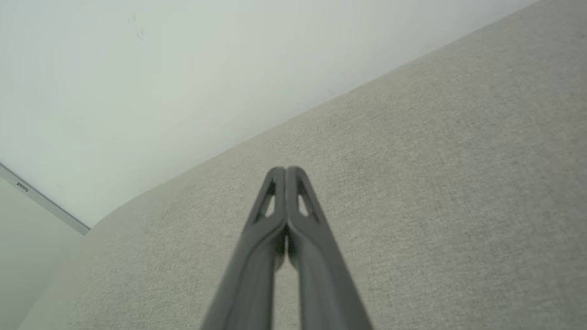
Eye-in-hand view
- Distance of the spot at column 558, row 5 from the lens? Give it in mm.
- Depth: 351 mm.
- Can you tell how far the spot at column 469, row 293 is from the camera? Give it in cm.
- Somewhere near 19.0 cm.
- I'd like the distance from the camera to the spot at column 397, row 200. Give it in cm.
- It's about 26.2 cm away.
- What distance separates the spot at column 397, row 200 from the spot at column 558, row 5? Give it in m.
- 0.317 m or so.
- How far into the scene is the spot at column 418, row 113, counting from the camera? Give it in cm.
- About 33.2 cm.
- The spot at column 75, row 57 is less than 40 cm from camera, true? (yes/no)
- No
